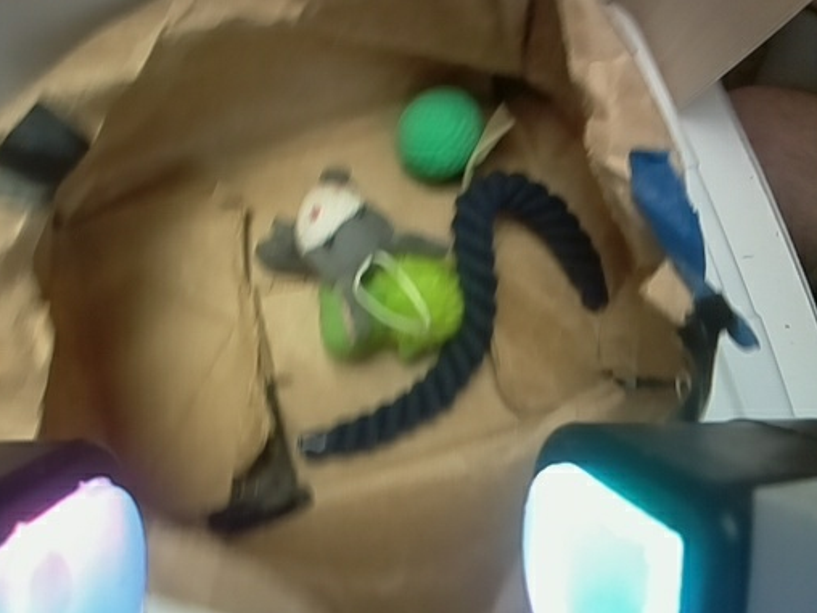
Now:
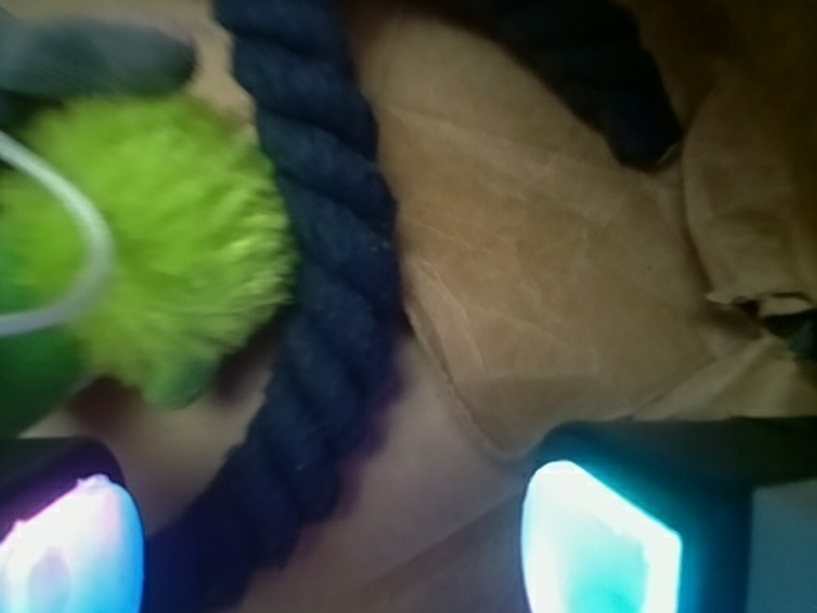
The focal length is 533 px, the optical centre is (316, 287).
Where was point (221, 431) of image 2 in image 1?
[409, 371]
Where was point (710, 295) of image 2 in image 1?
[599, 365]
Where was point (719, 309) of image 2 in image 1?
[602, 370]
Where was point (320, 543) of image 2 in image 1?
[437, 419]
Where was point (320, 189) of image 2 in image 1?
[477, 301]
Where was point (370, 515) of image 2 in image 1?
[456, 413]
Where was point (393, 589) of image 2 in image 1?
[458, 442]
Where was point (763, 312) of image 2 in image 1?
[614, 375]
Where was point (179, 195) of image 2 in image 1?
[440, 296]
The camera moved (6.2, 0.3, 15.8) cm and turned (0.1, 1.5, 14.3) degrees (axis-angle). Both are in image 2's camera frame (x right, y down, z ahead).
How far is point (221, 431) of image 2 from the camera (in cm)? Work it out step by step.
Match in image 1: (409, 371)
Lens distortion: small
With the camera's turn undone = (409, 371) rotated by (-0.1, -1.5, -14.3) degrees = (413, 348)
Disparity in x = 413 - 221 = 192 px
Pixels from centre = 413 - 316 = 97 px
Depth = (focal length * move right - pixels from centre * move ahead) / disparity = (533 * 6.2 - 97 * 15.8) / 192 = (3304.6 - 1532.6) / 192 = 1772 / 192 = 9.2 cm
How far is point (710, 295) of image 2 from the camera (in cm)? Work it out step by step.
Match in image 1: (599, 365)
Lens distortion: too large to triangulate
Depth by eye ≈ 9.2 cm
